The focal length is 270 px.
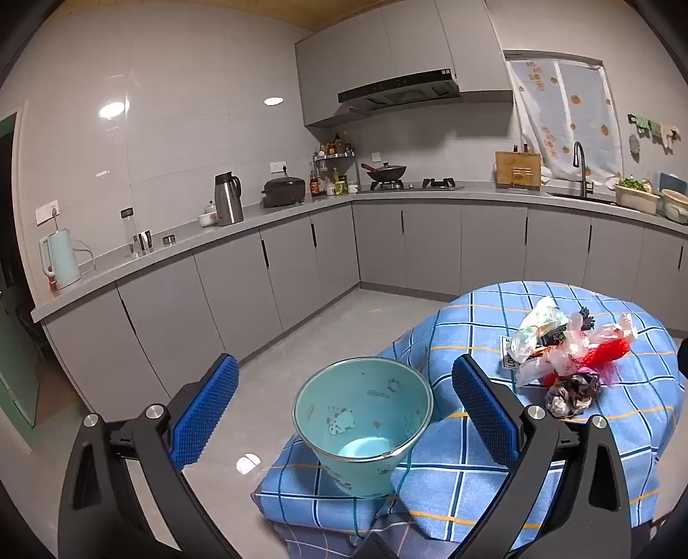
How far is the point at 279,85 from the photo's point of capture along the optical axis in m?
1.810

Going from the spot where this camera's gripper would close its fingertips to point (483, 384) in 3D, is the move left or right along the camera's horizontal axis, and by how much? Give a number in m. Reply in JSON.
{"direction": "right", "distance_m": 0.053}

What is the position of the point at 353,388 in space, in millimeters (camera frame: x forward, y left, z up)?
(493, -18, -206)

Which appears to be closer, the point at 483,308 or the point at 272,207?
the point at 483,308

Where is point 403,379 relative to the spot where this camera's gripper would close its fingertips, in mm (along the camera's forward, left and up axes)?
(320, -106, -140)

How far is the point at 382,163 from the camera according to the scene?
2.143m

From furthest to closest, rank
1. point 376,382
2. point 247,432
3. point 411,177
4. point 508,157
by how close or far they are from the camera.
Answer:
point 411,177 > point 508,157 > point 247,432 > point 376,382

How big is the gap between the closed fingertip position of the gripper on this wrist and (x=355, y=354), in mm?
1339

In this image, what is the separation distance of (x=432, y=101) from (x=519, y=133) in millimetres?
744

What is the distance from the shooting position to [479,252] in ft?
4.933

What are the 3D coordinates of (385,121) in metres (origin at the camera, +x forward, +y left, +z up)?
(2.034, -0.359, 1.441)

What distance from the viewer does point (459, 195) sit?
1.430 m

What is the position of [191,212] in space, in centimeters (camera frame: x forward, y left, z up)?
(150.1, 101.2, 46.4)

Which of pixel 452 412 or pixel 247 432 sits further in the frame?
pixel 247 432

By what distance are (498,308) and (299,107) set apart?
2.371 meters

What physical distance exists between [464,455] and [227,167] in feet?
6.554

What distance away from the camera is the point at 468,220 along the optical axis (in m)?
1.476

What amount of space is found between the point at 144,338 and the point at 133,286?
0.746 feet

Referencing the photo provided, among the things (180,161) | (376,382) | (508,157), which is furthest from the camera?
(508,157)

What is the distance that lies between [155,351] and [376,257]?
159.0cm

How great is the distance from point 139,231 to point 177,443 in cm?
170.3

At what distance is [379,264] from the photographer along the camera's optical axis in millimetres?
2006

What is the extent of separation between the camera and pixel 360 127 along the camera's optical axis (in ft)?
7.160

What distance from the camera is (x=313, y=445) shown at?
1.012 ft

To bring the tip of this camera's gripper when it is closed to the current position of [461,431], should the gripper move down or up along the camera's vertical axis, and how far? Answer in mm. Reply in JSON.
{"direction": "down", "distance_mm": 163}

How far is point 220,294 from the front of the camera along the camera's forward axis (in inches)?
46.76

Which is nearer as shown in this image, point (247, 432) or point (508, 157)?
point (247, 432)
